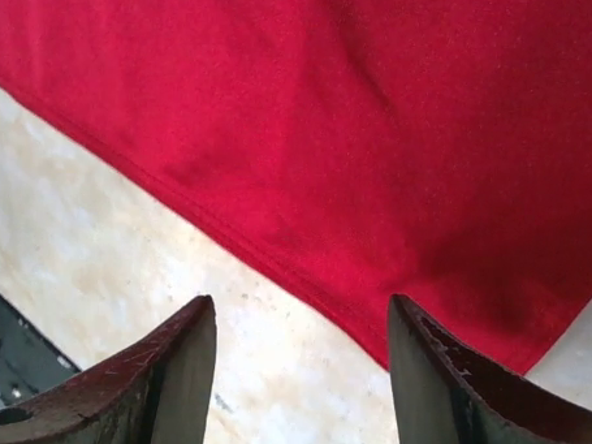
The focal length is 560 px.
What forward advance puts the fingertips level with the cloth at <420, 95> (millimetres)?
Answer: Approximately 39mm.
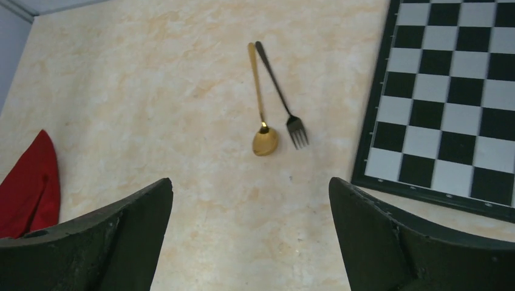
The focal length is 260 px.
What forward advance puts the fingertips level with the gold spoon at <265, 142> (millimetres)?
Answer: Approximately 168mm.
